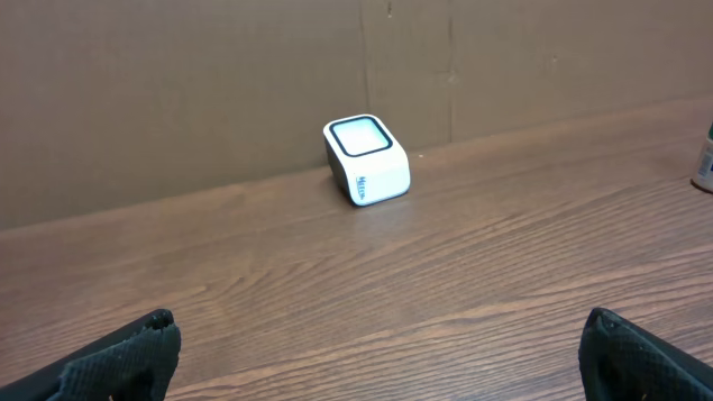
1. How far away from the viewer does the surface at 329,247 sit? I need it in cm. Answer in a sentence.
From the lens, the surface at 329,247 is about 42.2 cm away.
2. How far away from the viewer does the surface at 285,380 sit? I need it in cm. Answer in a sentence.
From the lens, the surface at 285,380 is about 27.7 cm away.
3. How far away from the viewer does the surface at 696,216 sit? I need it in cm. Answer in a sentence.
From the lens, the surface at 696,216 is about 39.1 cm away.
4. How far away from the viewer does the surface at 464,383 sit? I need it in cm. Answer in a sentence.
From the lens, the surface at 464,383 is about 25.9 cm away.
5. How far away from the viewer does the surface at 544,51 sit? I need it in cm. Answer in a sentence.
From the lens, the surface at 544,51 is about 62.2 cm away.
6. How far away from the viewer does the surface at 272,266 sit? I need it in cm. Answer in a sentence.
From the lens, the surface at 272,266 is about 40.3 cm away.
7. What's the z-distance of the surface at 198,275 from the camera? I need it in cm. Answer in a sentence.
The image puts the surface at 198,275 at a depth of 40.5 cm.
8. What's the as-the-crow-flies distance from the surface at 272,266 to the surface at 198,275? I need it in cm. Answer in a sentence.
In the real scene, the surface at 272,266 and the surface at 198,275 are separated by 8.4 cm, point to point.
